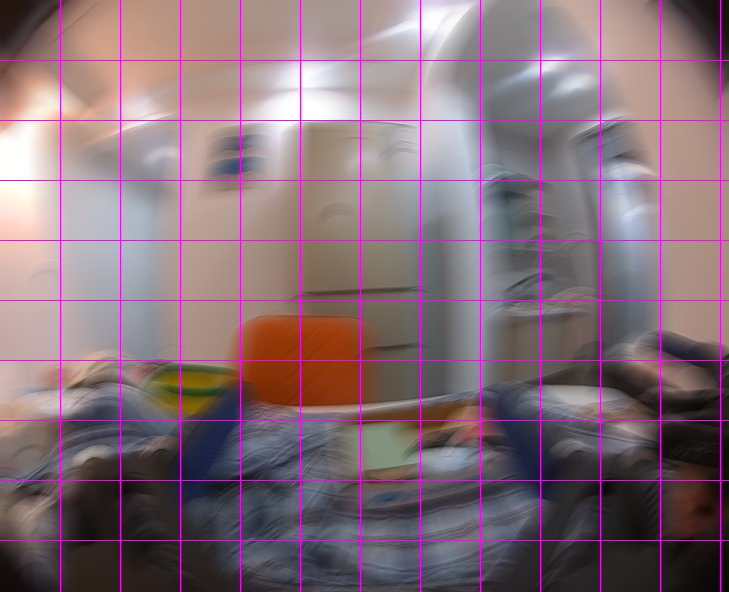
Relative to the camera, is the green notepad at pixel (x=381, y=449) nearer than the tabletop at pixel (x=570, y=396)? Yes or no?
yes
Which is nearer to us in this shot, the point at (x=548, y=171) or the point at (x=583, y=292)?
the point at (x=583, y=292)
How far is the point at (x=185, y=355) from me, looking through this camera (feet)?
5.0 feet
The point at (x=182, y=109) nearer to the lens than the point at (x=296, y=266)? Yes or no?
no
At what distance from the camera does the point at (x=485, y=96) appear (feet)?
4.8 feet
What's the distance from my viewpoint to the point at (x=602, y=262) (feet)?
4.7 feet
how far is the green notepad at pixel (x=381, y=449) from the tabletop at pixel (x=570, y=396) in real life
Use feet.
1.5 feet
